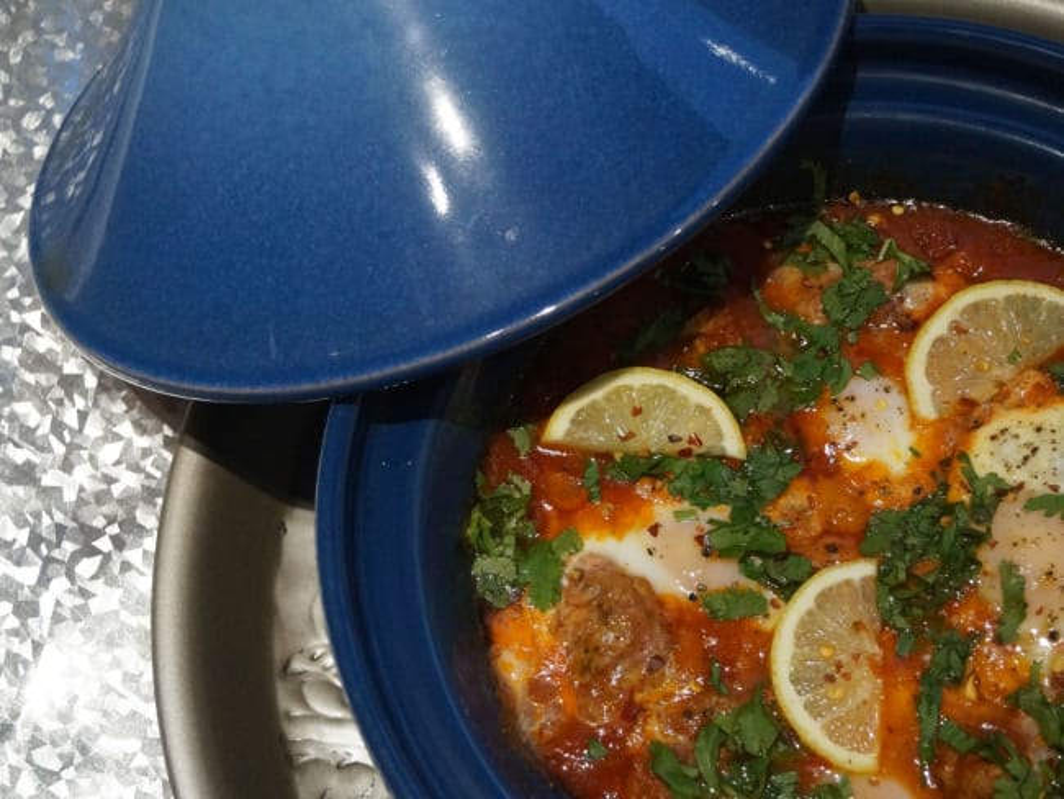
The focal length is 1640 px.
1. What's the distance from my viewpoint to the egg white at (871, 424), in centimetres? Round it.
47
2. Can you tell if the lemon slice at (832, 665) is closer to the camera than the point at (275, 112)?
No
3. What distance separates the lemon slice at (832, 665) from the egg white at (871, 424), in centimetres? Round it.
7
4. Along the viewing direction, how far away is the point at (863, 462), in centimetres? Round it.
47
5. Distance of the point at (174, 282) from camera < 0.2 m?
No
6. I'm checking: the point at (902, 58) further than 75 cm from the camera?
No
